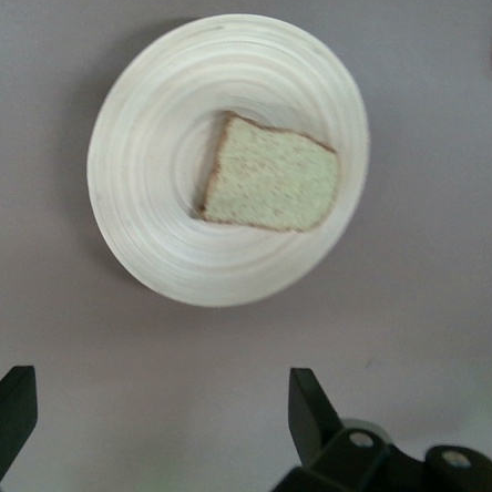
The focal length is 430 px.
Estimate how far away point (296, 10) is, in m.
0.44
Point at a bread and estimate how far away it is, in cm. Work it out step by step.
Position in the image: (273, 181)
Edge pixels: (214, 165), (335, 198)
Apparent size = √((335 - 214)² + (198 - 165)²) = 125 px
Real size ≈ 14.1 cm
Depth = focal length · real size / apparent size = 430 · 14.1 / 125 = 48.5 cm
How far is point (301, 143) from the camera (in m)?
0.45
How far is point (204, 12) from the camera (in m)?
0.42
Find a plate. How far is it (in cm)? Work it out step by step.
Position in the image: (256, 65)
Edge pixels: (161, 292), (293, 27)
Apparent size = √((293 - 161)² + (292 - 27)²) = 296 px
Real size ≈ 30.0 cm
Depth = focal length · real size / apparent size = 430 · 30.0 / 296 = 43.6 cm
